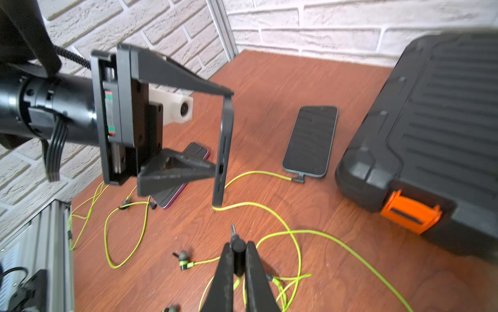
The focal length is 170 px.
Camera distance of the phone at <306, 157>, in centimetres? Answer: 28.9
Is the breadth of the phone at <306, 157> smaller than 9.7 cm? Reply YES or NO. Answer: YES
